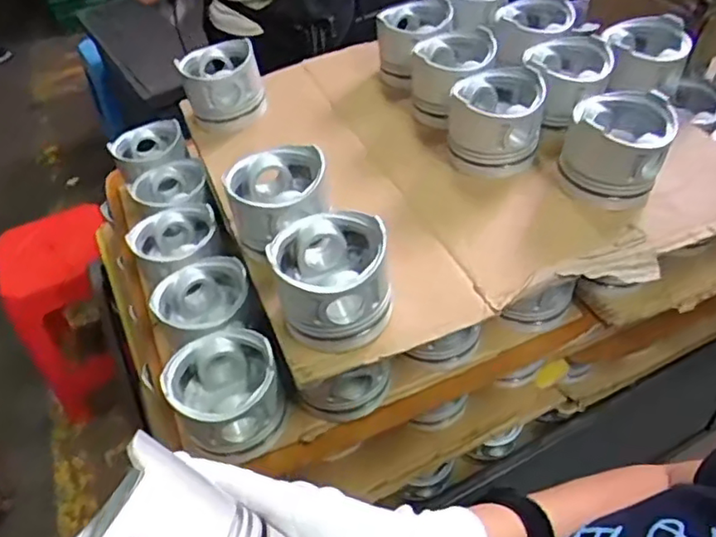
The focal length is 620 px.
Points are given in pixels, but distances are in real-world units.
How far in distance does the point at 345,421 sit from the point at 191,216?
1.070 feet

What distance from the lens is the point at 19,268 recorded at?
57.59 inches

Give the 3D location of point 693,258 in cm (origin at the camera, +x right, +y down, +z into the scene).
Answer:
(39.9, -1.1, 73.7)

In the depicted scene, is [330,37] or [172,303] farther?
[330,37]

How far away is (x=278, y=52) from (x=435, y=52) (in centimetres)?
56.7

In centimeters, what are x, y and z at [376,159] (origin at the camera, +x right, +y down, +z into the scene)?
(2.2, -13.1, 74.6)

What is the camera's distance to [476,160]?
70.1 cm

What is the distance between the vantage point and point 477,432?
71.4cm

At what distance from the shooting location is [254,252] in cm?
63.6

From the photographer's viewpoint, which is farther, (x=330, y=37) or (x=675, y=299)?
(x=330, y=37)

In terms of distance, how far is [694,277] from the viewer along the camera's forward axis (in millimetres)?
729

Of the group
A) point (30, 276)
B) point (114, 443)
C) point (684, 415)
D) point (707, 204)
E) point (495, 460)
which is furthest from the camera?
point (114, 443)

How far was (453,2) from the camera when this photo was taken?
0.853 m

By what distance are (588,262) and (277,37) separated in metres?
0.862

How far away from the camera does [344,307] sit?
1.766 feet

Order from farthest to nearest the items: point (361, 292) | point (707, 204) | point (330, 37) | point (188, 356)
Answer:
point (330, 37) → point (707, 204) → point (188, 356) → point (361, 292)

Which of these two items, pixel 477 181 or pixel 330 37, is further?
pixel 330 37

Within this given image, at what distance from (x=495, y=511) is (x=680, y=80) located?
682 millimetres

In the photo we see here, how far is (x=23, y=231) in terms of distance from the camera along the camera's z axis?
1507 mm

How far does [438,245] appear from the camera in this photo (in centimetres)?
65.4

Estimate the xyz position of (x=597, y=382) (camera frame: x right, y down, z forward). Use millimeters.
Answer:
(332, 158, 860)

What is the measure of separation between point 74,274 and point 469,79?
1047 millimetres

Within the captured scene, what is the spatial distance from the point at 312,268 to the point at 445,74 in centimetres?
30.4
